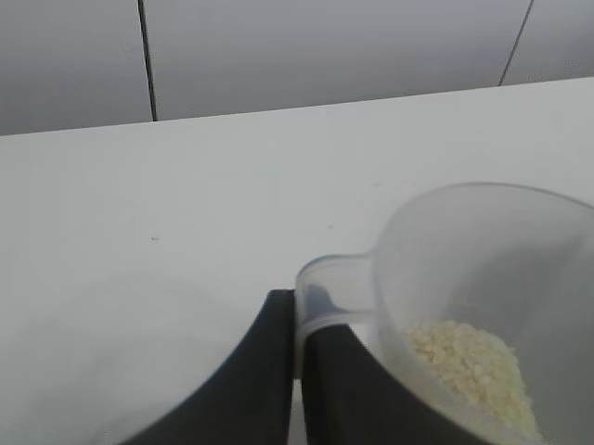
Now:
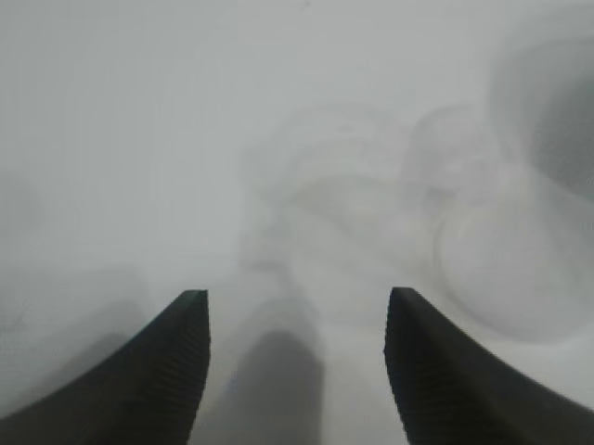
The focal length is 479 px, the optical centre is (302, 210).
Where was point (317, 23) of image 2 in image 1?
[174, 279]
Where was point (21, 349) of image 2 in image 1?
out of view
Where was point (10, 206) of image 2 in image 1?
out of view
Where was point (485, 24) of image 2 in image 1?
[349, 252]
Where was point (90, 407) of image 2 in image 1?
on the gripper
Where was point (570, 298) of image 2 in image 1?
out of view
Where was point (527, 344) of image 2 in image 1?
out of view
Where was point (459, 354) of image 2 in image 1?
on the gripper
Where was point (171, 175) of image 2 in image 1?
out of view
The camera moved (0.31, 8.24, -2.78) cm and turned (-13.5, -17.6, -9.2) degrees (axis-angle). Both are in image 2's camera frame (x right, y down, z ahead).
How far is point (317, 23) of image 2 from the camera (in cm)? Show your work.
Match in image 1: (174, 279)
Lens distortion: small
With the camera's turn undone = (174, 279) rotated by (13.5, 17.6, 9.2) degrees = (324, 156)
Parallax in y = 156 - 23 = 133 px
Pixels from centre = 156 - 210 = -54 px
Depth = (focal length * move down - pixels from centre * move ahead) / parallax = (479 * 8.24 - (-54) * (-2.78)) / 133 = (3946.96 - 150.12) / 133 = 3796.84 / 133 = 28.5 cm
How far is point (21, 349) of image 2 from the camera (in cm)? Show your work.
Match in image 1: out of view, so can't triangulate
Depth by eye: about 17.4 cm
